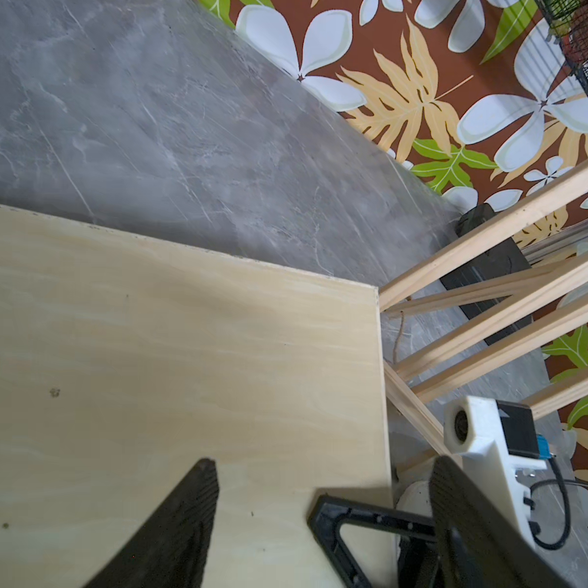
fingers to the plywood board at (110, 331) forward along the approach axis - 8.4cm
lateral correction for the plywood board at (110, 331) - left
